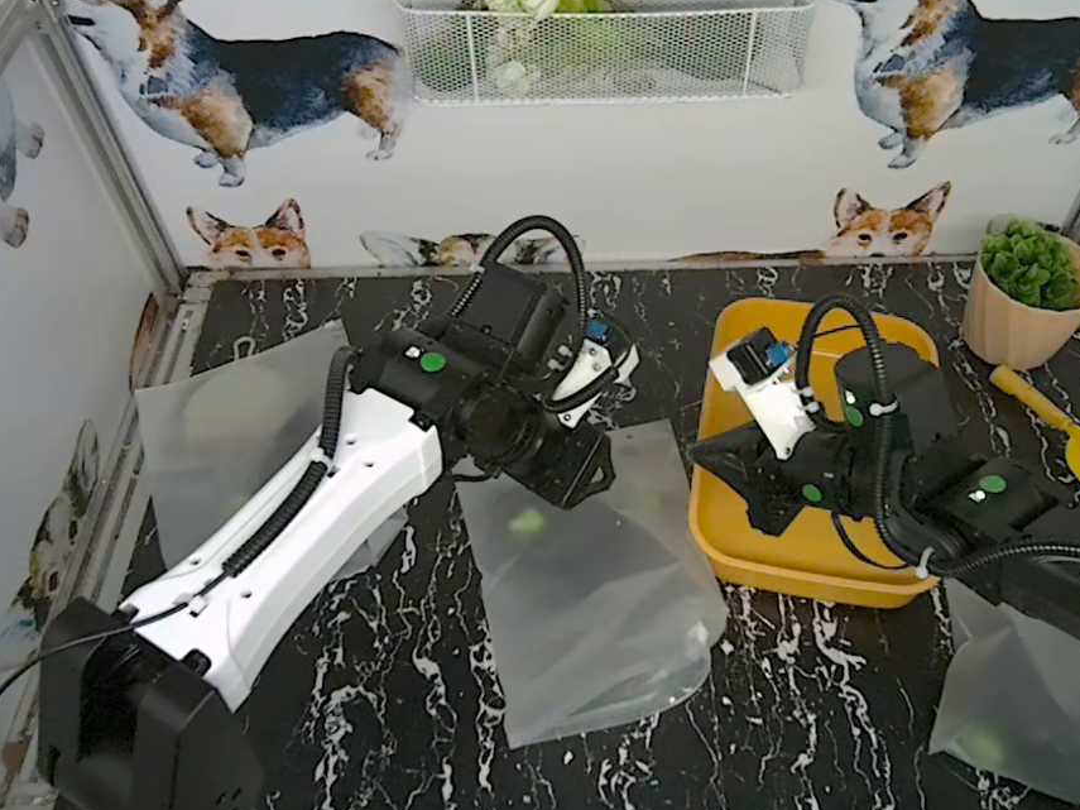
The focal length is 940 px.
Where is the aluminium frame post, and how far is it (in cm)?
(13, 22), 92.0 cm
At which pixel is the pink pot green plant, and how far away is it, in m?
(1032, 290), 1.057 m
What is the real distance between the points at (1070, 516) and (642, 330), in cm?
66.7
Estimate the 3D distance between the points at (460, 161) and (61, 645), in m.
0.824
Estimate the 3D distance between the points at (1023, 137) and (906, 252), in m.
0.210
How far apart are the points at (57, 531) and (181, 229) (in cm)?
41.5
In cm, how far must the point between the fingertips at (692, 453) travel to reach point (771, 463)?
10.6
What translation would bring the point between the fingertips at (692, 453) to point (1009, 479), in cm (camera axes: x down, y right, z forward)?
-0.4, 18.0, -19.6
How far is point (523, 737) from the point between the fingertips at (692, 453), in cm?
27.7
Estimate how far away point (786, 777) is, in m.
0.838
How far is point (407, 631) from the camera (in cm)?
92.7
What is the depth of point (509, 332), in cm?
62.4
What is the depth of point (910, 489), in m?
0.614
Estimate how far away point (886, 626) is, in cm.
92.9
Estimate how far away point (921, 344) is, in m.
1.070
